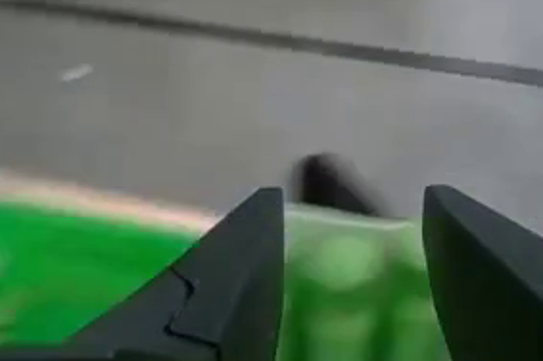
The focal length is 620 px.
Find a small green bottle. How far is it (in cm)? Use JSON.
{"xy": [344, 264], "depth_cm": 19.6}
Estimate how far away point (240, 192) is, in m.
1.444
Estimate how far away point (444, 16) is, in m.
2.003
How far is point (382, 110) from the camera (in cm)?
166.1
